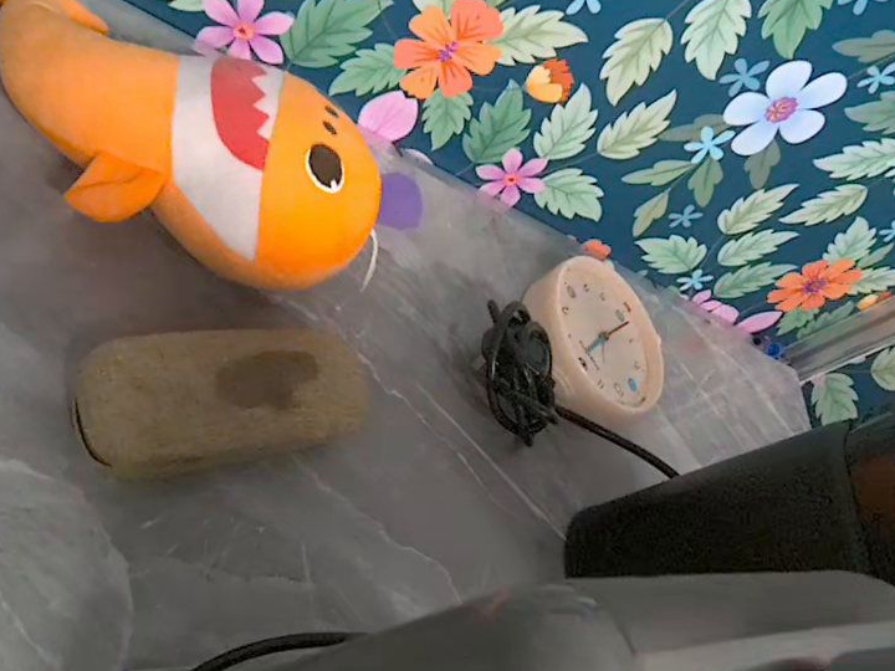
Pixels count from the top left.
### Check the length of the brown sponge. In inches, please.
~6.0 inches

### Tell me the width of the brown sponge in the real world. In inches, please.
~2.4 inches

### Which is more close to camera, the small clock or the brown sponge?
The brown sponge

